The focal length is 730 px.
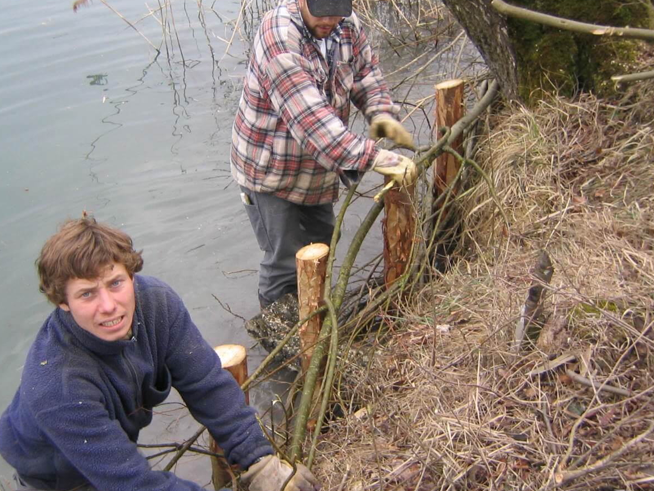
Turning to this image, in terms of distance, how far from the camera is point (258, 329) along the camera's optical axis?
4.69 metres

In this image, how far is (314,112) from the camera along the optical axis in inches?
136

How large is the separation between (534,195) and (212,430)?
2.18 m

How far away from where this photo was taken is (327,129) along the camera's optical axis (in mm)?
3473

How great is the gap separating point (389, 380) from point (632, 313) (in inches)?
43.8

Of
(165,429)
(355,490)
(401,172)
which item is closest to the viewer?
(355,490)

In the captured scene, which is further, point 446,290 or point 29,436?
point 446,290

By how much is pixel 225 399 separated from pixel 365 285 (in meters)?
1.77

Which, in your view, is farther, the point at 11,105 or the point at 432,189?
the point at 11,105

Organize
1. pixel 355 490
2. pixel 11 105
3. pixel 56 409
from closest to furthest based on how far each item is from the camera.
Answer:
pixel 56 409 < pixel 355 490 < pixel 11 105

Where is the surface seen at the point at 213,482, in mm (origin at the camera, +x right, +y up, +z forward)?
(-528, -1100, 3393)

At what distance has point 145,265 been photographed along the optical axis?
5595 mm

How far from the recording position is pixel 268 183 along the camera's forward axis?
3887mm

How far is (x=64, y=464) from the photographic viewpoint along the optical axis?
249cm

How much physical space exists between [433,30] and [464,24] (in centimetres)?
413

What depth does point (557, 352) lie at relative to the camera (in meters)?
2.88

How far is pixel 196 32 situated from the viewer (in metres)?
9.46

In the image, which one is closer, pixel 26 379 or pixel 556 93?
pixel 26 379

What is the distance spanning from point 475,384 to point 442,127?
7.14 ft

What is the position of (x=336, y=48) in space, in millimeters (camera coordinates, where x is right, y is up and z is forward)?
(48, 1013, 3713)

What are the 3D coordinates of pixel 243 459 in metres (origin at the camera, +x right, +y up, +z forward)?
(-0.32, -0.80, 2.76)

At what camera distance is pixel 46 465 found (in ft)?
8.27

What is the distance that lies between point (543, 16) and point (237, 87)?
16.7ft
